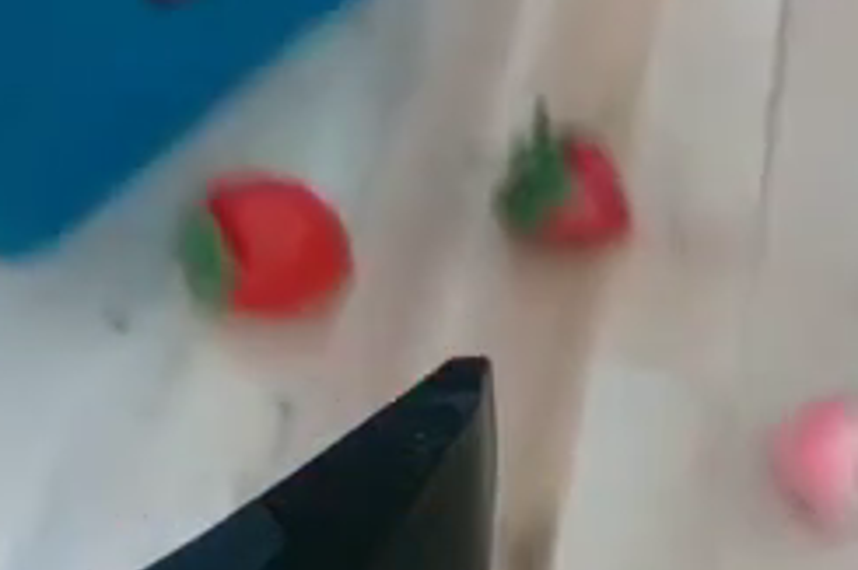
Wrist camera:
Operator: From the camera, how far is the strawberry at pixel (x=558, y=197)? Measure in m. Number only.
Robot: 0.32
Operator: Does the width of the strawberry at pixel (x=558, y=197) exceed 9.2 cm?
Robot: nope
